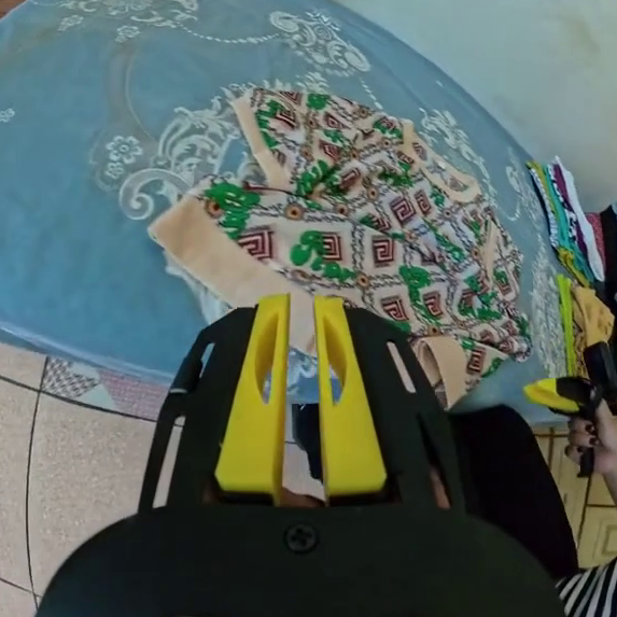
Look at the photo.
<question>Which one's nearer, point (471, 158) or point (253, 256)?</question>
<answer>point (253, 256)</answer>
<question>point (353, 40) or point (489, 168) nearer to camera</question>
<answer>point (353, 40)</answer>
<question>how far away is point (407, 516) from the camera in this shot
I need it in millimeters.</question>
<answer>50 millimetres</answer>
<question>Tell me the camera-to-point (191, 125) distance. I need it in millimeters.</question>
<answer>306 millimetres</answer>
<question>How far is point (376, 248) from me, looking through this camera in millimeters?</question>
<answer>376 millimetres</answer>
